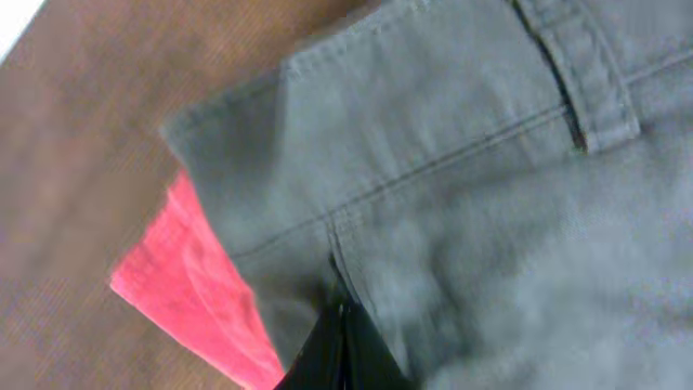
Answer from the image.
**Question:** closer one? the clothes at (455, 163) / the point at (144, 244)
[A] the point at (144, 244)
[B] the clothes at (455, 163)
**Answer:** B

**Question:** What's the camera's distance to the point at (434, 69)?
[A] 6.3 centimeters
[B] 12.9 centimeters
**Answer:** B

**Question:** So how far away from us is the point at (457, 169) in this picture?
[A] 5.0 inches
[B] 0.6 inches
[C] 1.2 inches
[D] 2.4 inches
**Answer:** A

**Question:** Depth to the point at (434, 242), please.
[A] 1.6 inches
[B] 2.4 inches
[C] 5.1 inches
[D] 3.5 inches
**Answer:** C

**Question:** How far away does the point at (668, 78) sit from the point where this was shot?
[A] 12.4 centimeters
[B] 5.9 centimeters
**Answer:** A

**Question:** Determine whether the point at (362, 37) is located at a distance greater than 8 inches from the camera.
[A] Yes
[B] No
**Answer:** B

